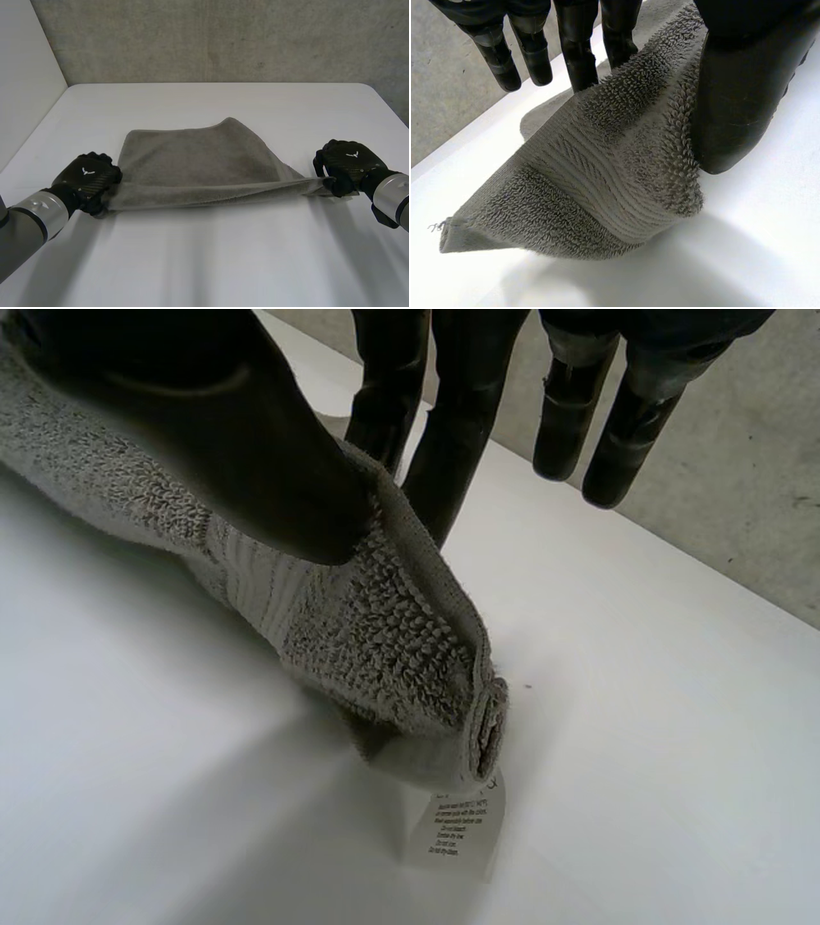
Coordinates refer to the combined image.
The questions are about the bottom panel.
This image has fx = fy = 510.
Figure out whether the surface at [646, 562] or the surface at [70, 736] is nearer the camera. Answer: The surface at [70, 736] is closer.
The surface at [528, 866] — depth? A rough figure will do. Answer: Estimated at 284 mm.
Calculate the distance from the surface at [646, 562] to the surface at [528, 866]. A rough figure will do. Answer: It's about 388 mm.
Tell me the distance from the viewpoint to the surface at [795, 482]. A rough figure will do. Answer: Estimated at 532 mm.
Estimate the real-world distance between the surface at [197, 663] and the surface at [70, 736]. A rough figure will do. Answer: Looks like 75 mm.
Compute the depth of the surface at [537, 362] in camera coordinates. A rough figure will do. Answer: The depth is 635 mm.
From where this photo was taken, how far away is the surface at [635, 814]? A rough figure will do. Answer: I'd estimate 326 mm.
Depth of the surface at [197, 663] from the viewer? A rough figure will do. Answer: It's 311 mm away.
